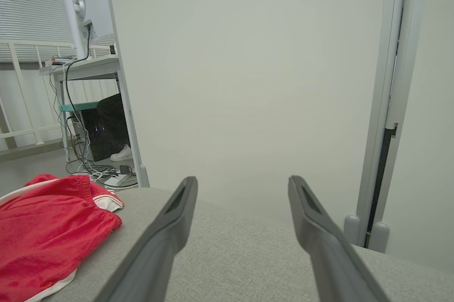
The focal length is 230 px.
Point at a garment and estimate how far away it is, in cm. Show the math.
Position in the image: (109, 107)
Edge pixels: (108, 97), (116, 140)
Apparent size = √((116 - 108)² + (140 - 97)²) = 44 px
Real size ≈ 37.8 cm
Depth = focal length × real size / apparent size = 230 × 37.8 / 44 = 197.6 cm
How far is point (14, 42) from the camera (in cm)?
213.9
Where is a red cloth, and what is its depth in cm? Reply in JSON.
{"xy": [34, 238], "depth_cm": 30.3}
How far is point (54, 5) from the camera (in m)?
2.35
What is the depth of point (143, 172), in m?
1.13
